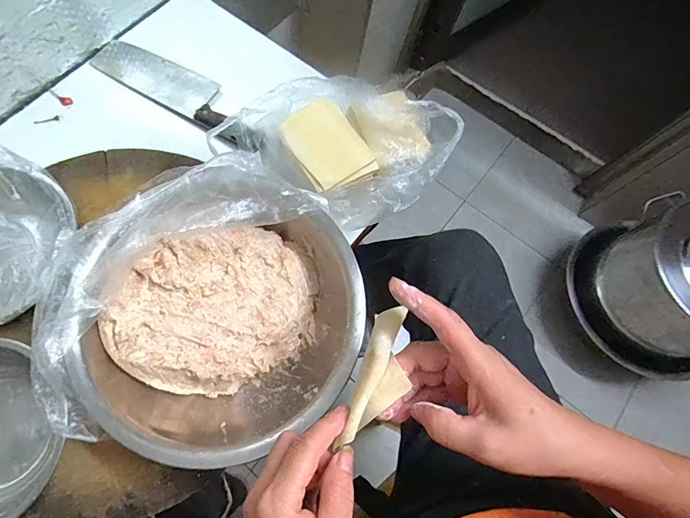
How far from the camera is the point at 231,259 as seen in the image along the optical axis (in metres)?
0.384

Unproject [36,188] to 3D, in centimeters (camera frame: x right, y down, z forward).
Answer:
(-35.8, -8.1, 41.1)

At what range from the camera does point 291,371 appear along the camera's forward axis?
1.312 ft

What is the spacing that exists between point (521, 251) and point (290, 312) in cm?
98.2

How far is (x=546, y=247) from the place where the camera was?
1185 millimetres

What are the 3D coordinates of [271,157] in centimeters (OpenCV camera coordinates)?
(-9.6, -13.1, 49.2)

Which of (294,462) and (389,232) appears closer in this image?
(294,462)

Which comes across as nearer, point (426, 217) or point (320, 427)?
point (320, 427)

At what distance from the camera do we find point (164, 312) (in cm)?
35.1

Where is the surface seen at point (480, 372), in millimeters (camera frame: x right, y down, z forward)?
(83, 71, 253)

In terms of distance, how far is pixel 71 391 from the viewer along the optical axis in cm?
30.7

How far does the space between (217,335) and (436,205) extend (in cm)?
94.8

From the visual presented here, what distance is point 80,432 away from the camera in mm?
312

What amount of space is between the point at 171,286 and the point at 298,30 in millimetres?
915

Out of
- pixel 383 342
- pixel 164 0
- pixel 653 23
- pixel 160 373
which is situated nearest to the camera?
pixel 383 342

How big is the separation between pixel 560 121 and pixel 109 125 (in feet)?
4.759

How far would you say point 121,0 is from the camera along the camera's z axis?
1.879 ft

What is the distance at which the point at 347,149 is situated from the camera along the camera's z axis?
1.535 ft

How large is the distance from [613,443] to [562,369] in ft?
2.989

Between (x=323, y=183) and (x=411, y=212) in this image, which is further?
(x=411, y=212)

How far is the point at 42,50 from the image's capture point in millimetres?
510

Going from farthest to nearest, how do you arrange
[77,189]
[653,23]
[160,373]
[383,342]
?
[653,23], [77,189], [160,373], [383,342]

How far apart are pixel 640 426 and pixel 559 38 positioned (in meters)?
1.116
